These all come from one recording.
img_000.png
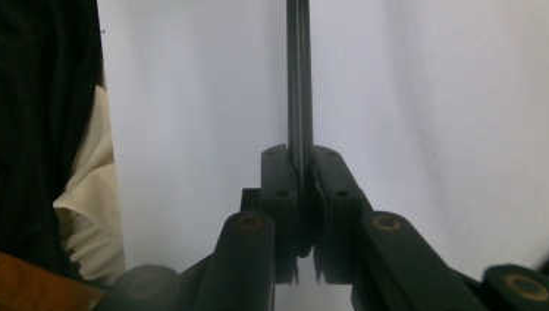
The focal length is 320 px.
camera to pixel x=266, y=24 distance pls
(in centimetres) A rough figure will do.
Depth: 18 centimetres.
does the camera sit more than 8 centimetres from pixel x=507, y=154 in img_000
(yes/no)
yes
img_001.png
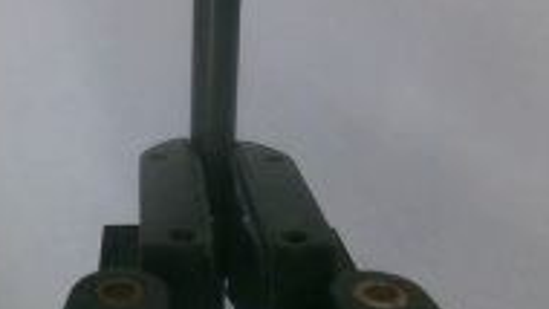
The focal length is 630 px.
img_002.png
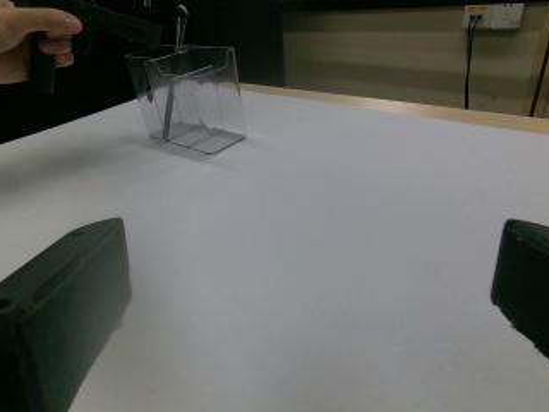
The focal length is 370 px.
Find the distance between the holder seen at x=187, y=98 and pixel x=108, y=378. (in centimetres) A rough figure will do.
28 centimetres or so.
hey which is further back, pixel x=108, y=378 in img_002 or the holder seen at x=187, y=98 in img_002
the holder seen at x=187, y=98 in img_002
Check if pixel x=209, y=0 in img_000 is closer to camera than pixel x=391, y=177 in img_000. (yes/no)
no
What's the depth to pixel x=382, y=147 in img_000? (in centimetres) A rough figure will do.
Roughly 16 centimetres.
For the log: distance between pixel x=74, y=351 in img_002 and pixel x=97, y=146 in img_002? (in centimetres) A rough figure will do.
It comes to 46 centimetres.
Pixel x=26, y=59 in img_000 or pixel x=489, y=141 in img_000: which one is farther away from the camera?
My answer is pixel x=26, y=59 in img_000.
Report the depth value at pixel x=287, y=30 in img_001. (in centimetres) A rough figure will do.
Its depth is about 17 centimetres.
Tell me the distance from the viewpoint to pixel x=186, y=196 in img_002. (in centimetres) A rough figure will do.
Close to 34 centimetres.
